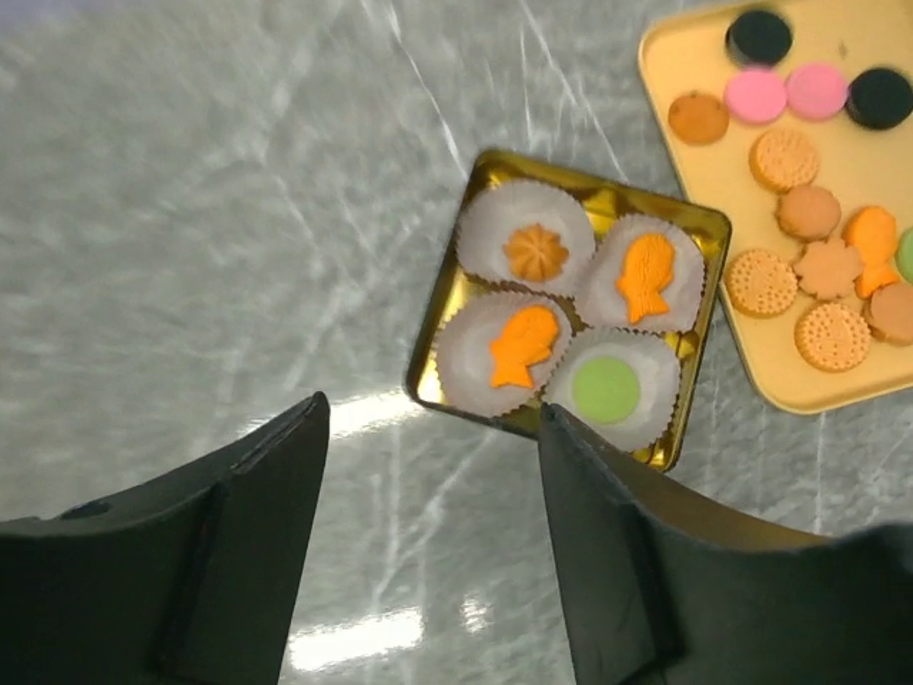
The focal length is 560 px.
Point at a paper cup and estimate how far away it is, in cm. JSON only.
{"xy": [464, 360], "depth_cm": 34.8}
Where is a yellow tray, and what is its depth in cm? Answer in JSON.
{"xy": [850, 34], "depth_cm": 42.3}
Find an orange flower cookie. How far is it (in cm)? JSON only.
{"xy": [762, 286], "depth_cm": 38.1}
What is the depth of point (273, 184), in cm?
41.4
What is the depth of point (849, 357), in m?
0.372
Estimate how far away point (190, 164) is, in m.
0.418
